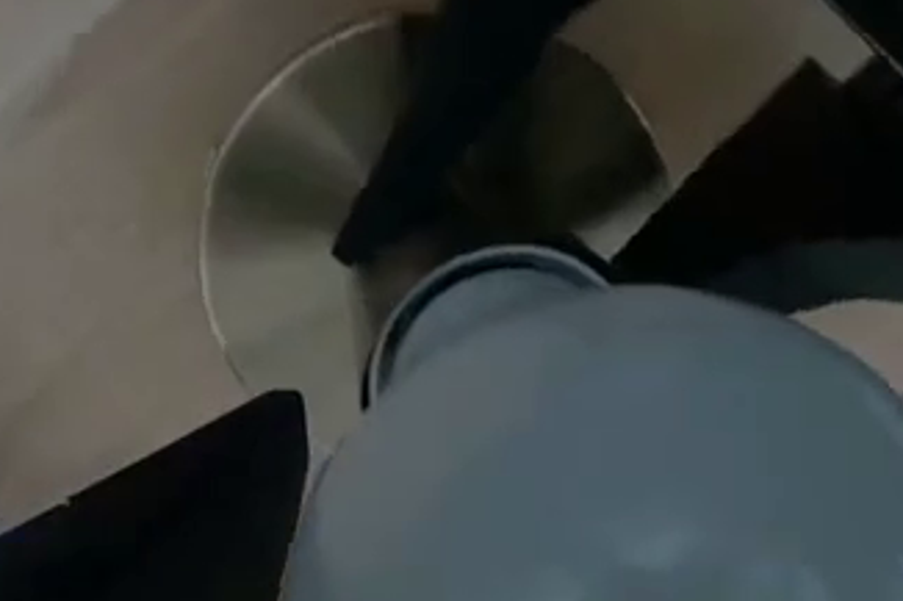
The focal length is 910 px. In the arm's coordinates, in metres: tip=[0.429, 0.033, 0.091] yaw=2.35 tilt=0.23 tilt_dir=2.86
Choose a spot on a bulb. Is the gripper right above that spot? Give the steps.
Bulb: pixel (657, 530)
Going straight down, the gripper lands at: (585, 424)
Error right in the image ≈ -0.009 m (measured parallel to the ground, though from here the point appears right of the landing spot)
Error up in the image ≈ 0.013 m (measured parallel to the ground, though from here the point appears below the landing spot)
Image right, in the arm's axes = (cos(yaw), sin(yaw)) = (cos(2.35), sin(2.35)) = (-0.703, 0.711)
Image up, in the arm's axes = (-sin(yaw), cos(yaw)) = (-0.711, -0.703)
Move = error right · image right + error up · image up = -0.009 · (-0.703, 0.711) + 0.013 · (-0.711, -0.703) = (-0.003, -0.016) m
Target = tip + move = (0.429, 0.033) + (-0.003, -0.016) = (0.426, 0.017) m
Length of the move = √((-0.003)² + (-0.016)²) = 0.016 m
Lined up (within 0.02 m)? 0.016 < 0.02, so yes
